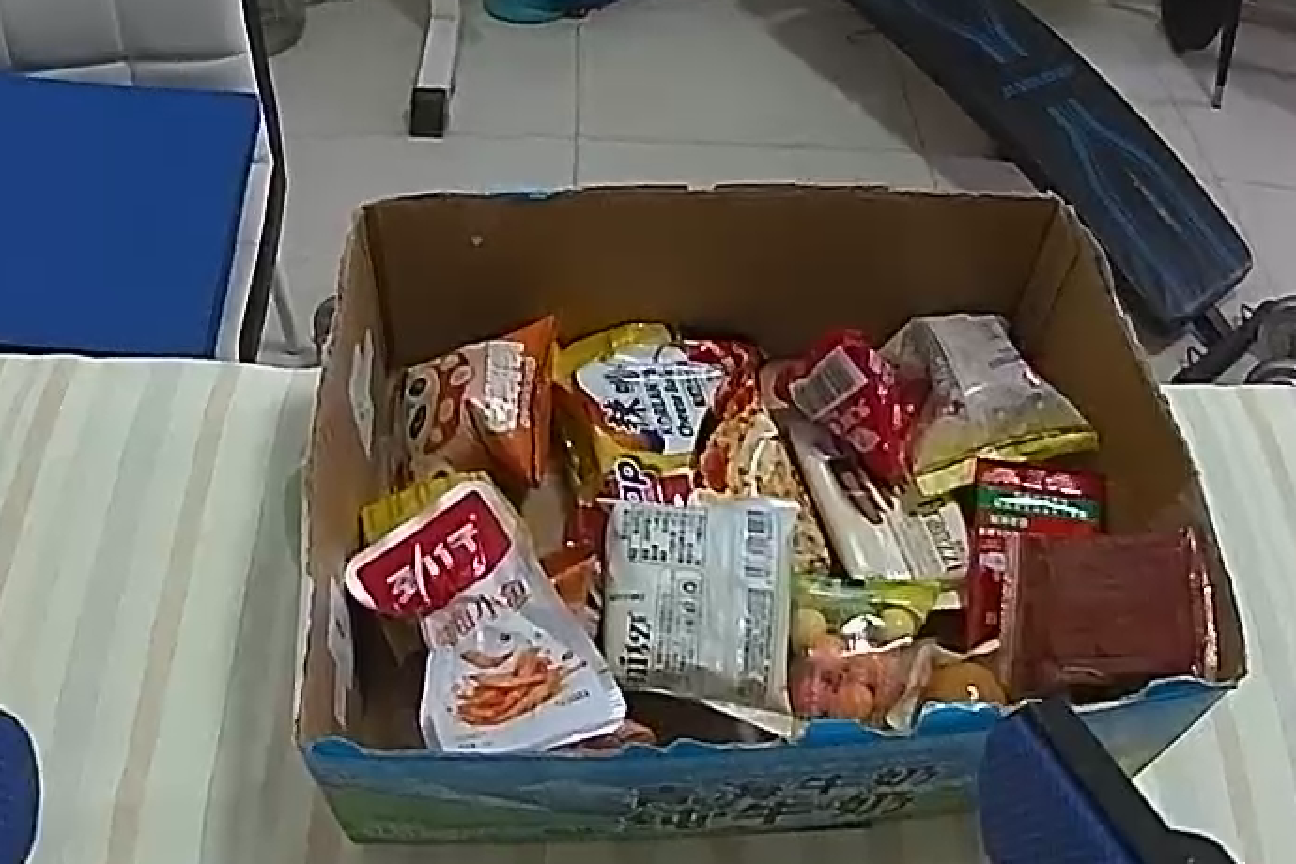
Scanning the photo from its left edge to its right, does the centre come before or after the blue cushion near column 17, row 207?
after
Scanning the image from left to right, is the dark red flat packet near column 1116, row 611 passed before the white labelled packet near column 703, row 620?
no
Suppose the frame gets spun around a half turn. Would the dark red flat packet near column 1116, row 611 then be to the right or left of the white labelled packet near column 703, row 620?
left
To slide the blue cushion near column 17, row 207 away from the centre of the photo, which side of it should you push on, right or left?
right
